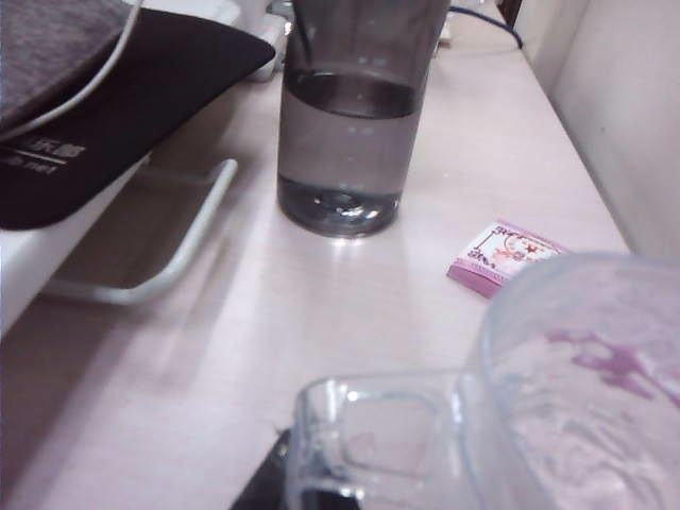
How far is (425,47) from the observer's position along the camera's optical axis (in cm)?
22.7

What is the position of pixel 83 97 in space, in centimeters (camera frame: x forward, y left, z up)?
(21.3, 11.7, 7.0)

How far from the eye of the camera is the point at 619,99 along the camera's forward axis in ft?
1.26

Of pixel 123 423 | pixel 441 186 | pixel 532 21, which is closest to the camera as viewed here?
pixel 123 423

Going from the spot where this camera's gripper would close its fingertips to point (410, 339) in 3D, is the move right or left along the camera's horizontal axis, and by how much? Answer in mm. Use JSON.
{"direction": "right", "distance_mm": 37}

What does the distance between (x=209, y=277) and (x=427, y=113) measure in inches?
10.65

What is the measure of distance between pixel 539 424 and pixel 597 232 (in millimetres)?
162

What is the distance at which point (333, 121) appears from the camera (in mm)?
233

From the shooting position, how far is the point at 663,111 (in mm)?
323

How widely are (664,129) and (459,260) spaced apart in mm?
183

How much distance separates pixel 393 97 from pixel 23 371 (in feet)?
0.63

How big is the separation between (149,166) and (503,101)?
0.33 meters

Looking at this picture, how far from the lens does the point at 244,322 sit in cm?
21.2

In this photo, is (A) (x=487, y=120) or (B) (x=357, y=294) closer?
(B) (x=357, y=294)

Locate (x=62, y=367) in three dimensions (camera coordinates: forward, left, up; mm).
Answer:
(183, 109, -42)

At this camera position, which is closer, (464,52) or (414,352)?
(414,352)

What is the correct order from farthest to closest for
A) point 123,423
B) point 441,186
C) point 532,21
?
point 532,21
point 441,186
point 123,423

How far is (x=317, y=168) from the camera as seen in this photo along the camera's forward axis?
0.819 ft

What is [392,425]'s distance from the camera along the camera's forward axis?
7.04 inches

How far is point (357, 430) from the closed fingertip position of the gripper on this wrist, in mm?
86

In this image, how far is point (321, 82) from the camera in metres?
0.22

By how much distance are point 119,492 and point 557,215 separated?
0.923 feet

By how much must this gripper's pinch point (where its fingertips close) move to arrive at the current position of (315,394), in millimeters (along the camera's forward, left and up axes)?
(89, 4, -15)

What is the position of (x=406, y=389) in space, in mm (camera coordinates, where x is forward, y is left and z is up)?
(191, -23, -53)

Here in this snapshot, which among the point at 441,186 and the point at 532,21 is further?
the point at 532,21

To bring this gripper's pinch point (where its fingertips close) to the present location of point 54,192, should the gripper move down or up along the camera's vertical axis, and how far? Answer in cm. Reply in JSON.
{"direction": "up", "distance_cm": 6.0}

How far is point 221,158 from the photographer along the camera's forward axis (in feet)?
1.04
